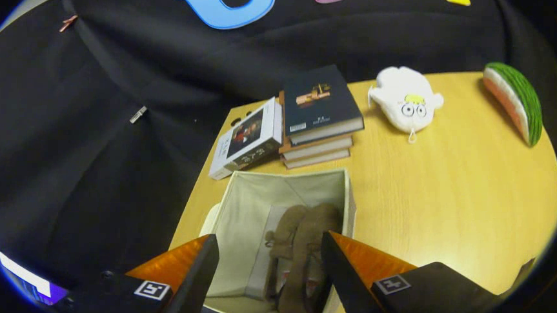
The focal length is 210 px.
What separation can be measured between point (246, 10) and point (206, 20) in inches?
5.91

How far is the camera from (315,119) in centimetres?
45.3

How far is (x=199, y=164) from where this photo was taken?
3.542 feet

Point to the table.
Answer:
[452, 204]

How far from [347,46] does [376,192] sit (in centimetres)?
59.2

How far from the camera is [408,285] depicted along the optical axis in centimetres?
6.3

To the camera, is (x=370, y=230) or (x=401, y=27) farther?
(x=401, y=27)

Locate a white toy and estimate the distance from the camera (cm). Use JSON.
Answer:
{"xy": [406, 98], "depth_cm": 41.6}

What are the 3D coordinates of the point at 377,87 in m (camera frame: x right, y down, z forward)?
(0.271, -0.212, 0.501)

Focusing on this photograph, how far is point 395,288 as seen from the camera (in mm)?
64

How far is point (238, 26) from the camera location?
600mm

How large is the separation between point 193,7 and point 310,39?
1.456ft

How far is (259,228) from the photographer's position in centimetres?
41.0

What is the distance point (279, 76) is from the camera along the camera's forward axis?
77.0cm

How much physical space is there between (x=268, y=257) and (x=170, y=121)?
859mm

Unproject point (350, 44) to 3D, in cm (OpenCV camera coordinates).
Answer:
(26.6, -46.3, 63.2)

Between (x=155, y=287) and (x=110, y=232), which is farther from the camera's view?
(x=110, y=232)

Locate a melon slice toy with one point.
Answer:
(517, 100)

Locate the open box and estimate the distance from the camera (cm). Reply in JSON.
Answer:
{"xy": [283, 197], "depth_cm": 39.6}

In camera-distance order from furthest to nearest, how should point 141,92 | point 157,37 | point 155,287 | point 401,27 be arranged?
point 141,92
point 157,37
point 401,27
point 155,287

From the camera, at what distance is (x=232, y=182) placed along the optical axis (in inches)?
13.29
